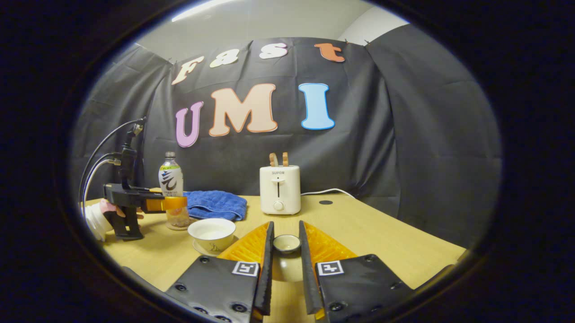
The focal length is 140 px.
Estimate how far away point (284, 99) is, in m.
0.752
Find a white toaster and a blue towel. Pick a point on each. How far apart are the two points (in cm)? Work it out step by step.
White toaster: at (280, 198), depth ≈ 46.3 cm
Blue towel: at (220, 204), depth ≈ 45.2 cm
Gap in the image plane ≈ 21.6 cm
Depth gap = 46.3 - 45.2 = 1.1 cm
Total distance = sqrt(gap in the image plane^2 + depth gap^2) = sqrt(21.6^2 + 1.1^2) = 21.6 cm
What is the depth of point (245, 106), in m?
0.741
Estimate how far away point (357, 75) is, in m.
0.720
